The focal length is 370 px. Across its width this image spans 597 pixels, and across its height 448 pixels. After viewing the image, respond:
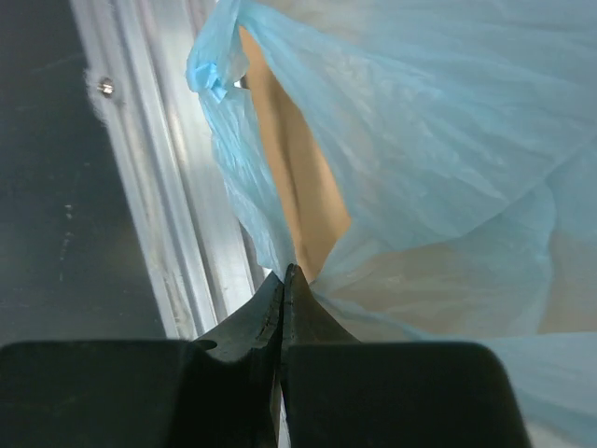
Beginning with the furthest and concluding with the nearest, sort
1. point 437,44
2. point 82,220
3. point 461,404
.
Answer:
1. point 82,220
2. point 437,44
3. point 461,404

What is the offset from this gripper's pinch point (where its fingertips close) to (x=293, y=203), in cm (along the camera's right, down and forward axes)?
(0.2, -3.0, 2.7)

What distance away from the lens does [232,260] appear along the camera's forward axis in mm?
179

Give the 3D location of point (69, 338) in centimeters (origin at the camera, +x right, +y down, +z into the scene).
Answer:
(-18.1, 8.7, 28.6)

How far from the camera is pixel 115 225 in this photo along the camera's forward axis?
0.741ft

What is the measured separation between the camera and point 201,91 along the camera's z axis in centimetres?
16.8

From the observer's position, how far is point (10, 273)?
30.4cm

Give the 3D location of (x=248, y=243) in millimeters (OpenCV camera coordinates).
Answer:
(-25, 8, 176)

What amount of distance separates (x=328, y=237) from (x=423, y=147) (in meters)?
0.058

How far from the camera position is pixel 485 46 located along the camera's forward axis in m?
0.144

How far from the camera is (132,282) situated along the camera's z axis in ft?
0.759

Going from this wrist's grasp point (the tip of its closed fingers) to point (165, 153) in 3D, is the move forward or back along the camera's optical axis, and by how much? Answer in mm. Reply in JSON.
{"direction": "forward", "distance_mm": 36}

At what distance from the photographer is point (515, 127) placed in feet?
0.481

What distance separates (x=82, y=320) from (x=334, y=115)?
0.781ft

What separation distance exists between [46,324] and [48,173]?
131 millimetres

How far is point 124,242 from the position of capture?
0.735ft

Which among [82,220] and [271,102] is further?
[82,220]

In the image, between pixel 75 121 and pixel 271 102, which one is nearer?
pixel 271 102

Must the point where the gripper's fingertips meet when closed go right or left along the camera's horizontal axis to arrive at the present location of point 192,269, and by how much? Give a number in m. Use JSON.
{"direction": "left", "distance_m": 0.051}

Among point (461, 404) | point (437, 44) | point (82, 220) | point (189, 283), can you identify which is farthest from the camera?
point (82, 220)

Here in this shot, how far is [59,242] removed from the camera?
0.857ft

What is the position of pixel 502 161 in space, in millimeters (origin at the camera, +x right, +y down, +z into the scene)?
(83, -27, 150)

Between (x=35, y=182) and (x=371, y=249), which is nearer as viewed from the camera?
(x=371, y=249)

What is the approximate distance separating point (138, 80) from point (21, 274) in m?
0.216

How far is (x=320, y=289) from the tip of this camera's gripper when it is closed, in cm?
3.0

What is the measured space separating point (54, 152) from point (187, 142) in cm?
12.6

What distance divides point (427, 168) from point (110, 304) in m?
0.220
